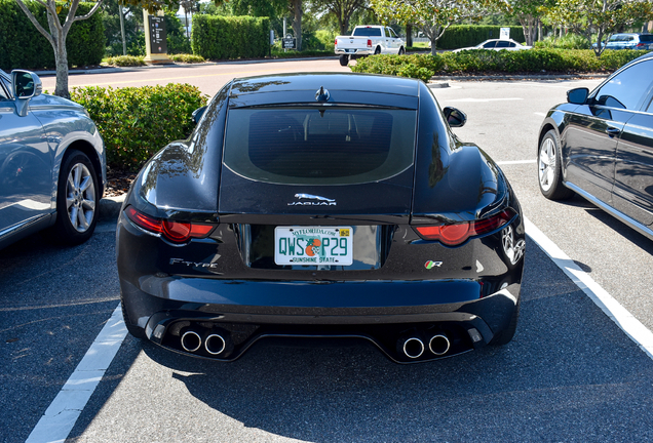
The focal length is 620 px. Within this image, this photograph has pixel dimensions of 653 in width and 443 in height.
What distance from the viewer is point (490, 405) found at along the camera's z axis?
2.99m

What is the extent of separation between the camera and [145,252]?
289 centimetres

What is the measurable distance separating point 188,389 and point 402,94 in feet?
6.58

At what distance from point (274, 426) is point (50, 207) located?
290 centimetres

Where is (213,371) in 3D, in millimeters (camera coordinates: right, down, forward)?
(-613, 812, 3340)

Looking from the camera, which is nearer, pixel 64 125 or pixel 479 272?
pixel 479 272

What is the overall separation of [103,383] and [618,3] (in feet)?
97.4

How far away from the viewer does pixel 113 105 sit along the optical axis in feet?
24.8

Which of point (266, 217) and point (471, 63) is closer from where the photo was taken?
point (266, 217)

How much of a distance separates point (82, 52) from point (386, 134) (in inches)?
1215

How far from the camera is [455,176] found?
120 inches

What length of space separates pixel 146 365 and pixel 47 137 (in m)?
2.29

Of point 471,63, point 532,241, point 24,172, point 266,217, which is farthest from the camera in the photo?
point 471,63

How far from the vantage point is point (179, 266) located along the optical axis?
9.25 ft

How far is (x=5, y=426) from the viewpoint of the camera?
9.37 feet

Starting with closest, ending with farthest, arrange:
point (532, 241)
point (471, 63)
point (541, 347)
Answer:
point (541, 347), point (532, 241), point (471, 63)

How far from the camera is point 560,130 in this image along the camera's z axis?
6363 millimetres

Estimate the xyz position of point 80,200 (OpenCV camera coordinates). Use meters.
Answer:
(-2.11, -0.18, 5.31)

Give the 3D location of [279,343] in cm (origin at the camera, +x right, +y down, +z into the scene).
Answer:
(-21, 55, 281)

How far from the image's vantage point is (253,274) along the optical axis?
2.77 metres

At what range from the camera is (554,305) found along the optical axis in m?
4.10

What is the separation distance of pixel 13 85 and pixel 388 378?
11.2ft
